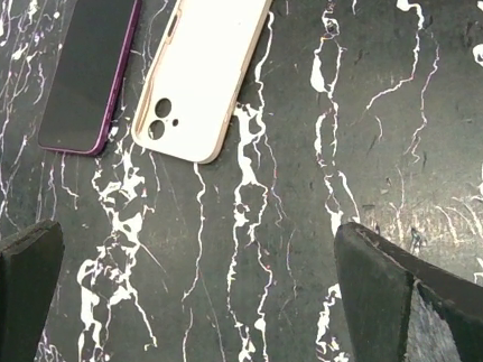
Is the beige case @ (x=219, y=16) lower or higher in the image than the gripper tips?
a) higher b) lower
a

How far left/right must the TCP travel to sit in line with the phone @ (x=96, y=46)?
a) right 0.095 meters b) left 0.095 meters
b

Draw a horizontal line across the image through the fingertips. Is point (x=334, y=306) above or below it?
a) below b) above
a

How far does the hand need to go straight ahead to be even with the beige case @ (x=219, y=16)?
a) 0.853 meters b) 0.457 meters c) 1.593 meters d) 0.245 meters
d

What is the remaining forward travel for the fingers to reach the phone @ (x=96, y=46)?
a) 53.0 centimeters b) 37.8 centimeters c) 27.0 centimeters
c

